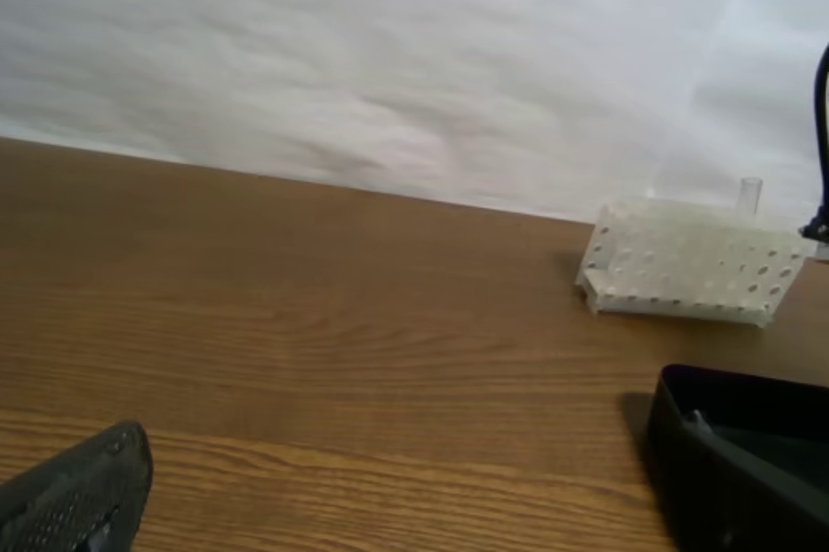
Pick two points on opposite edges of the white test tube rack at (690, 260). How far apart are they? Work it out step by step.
True size ≈ 18.5 cm
Edges: (591, 238), (808, 257)
Size in pixels = √((808 − 591)² + (257 − 238)²) = 218 px
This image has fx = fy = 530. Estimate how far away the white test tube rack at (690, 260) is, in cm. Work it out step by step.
Depth = focal length × true size ÷ size in pixels = 530 × 18.5 ÷ 218 = 45.0 cm
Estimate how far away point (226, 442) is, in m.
0.30
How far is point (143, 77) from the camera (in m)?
0.58
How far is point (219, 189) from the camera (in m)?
0.59
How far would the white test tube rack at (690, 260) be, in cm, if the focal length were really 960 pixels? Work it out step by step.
Depth = focal length × true size ÷ size in pixels = 960 × 18.5 ÷ 218 = 81.5 cm
